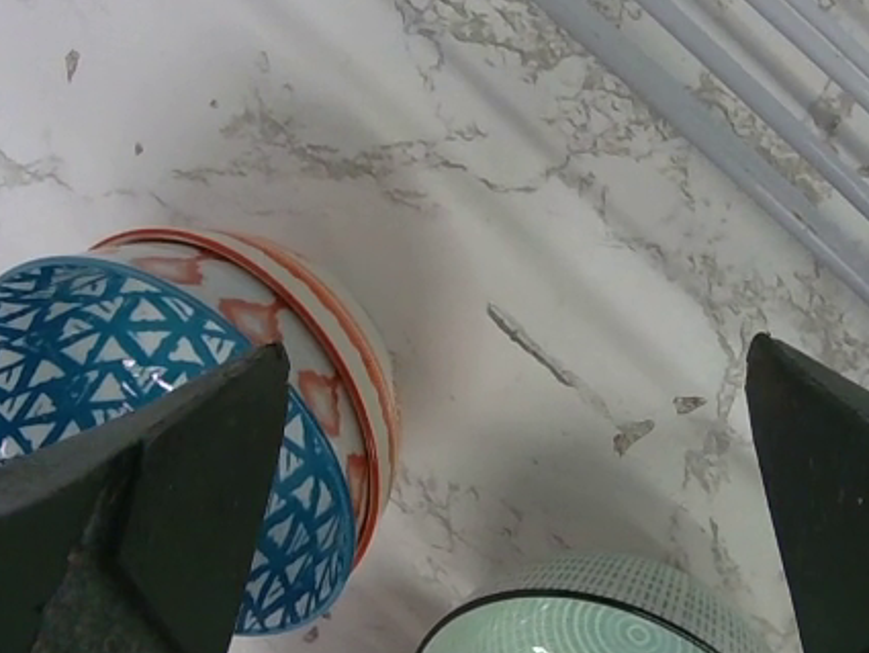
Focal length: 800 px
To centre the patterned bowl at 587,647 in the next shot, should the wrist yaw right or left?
Right.

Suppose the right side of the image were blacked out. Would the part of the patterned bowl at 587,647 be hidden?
Yes.

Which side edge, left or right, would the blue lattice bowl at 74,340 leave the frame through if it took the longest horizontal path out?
Right.

